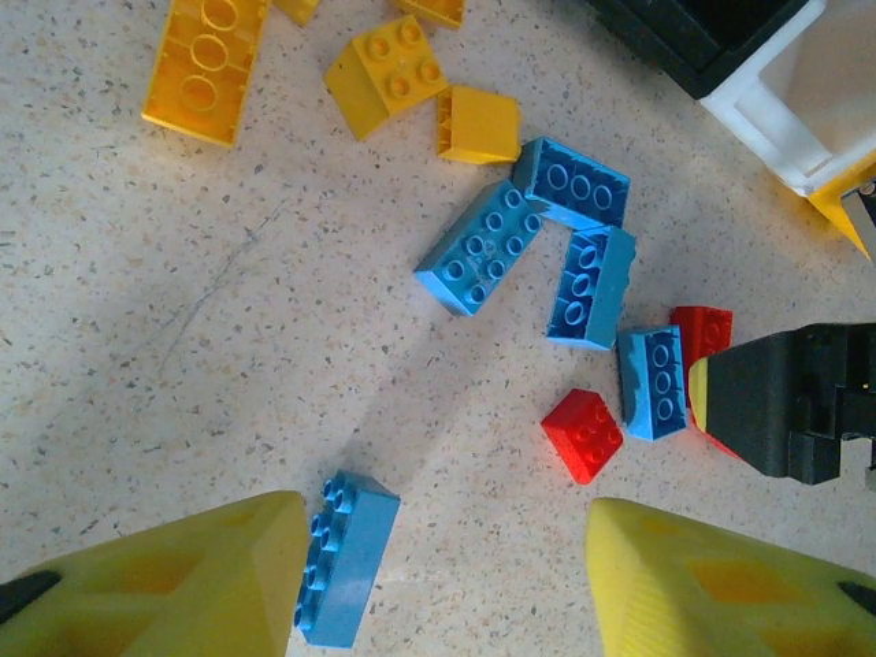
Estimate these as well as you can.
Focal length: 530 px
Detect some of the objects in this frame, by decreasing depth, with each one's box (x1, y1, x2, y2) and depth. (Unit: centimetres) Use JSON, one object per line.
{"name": "blue toy brick", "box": [617, 326, 687, 441], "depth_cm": 31.1}
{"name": "blue toy brick", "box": [546, 226, 635, 350], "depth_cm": 28.5}
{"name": "red toy brick", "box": [541, 389, 623, 485], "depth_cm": 28.5}
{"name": "blue toy brick", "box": [512, 137, 630, 230], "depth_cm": 27.2}
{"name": "yellow toy brick", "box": [437, 85, 520, 164], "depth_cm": 25.5}
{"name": "blue toy brick", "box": [415, 181, 543, 316], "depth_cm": 24.8}
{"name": "blue toy brick", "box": [294, 471, 400, 647], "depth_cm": 21.5}
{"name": "yellow toy brick", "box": [324, 15, 448, 140], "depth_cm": 21.0}
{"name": "yellow toy brick", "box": [142, 0, 270, 146], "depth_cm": 19.5}

